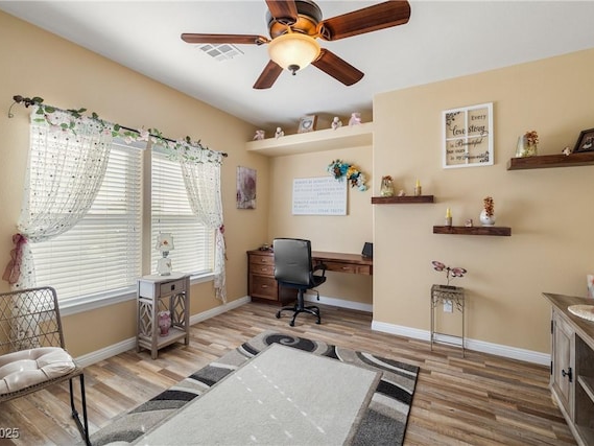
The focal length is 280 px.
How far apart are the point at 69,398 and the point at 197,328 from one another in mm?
1325

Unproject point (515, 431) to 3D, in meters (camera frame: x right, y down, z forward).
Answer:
(1.30, 1.25, 1.68)

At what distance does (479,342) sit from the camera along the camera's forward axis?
2672 mm

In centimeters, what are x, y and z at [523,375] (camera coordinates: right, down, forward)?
(184, 124, 228)

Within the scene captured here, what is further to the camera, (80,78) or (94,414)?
(80,78)

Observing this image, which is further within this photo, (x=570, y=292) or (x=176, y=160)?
(x=176, y=160)

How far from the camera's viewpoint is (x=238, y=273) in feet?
13.2

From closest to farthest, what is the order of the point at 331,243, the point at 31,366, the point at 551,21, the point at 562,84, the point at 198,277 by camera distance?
the point at 31,366 < the point at 551,21 < the point at 562,84 < the point at 198,277 < the point at 331,243

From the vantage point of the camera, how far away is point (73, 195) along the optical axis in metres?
2.19

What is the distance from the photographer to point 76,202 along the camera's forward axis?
2.21 metres

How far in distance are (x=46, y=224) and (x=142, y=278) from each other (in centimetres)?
87

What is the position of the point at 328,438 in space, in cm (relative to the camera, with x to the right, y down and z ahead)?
(18, 122, 159)

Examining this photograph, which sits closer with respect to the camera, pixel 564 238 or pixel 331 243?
pixel 564 238

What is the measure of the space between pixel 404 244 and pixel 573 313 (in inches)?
56.5

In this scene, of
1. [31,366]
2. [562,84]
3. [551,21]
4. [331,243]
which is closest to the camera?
[31,366]

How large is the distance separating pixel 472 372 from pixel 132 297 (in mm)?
3104

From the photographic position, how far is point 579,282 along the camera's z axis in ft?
7.71

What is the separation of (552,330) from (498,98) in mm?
1994

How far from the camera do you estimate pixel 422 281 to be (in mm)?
2900

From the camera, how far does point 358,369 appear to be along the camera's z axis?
2312mm

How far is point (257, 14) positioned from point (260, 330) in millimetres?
2894

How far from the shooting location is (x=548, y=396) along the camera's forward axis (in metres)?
2.00

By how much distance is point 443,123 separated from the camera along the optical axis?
278cm
